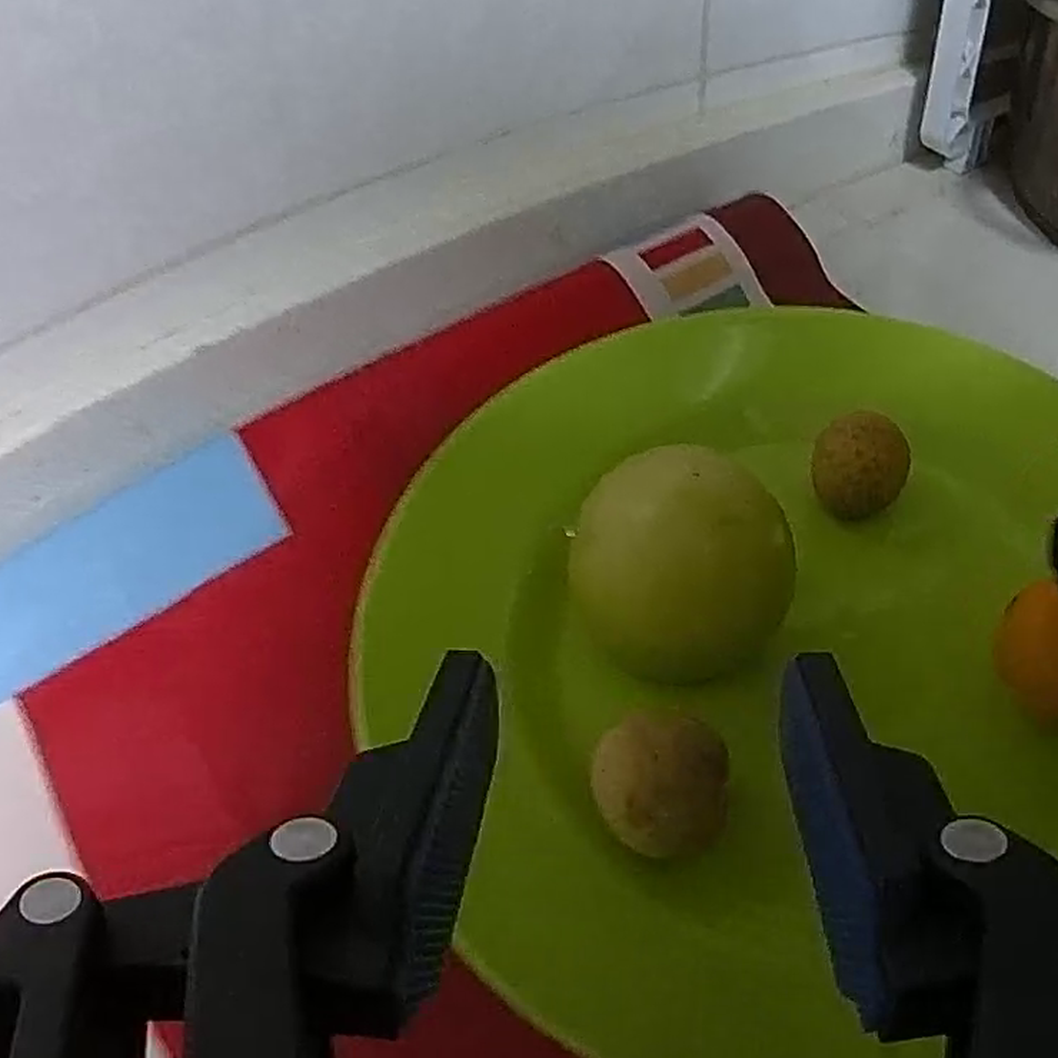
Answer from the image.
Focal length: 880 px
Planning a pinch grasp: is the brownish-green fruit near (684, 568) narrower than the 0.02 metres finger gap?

nope

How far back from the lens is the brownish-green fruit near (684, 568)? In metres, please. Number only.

0.17

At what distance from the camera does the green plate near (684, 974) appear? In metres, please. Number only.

0.14

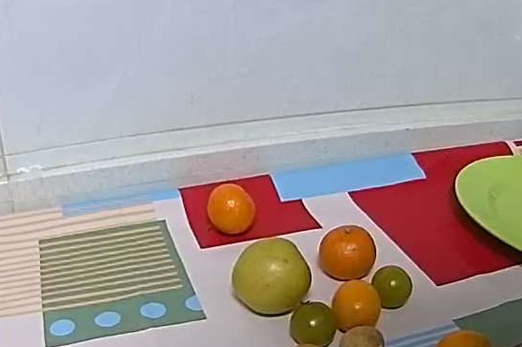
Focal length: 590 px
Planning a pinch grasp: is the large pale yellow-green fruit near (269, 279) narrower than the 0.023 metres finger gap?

nope

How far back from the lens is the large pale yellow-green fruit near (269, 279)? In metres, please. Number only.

0.36

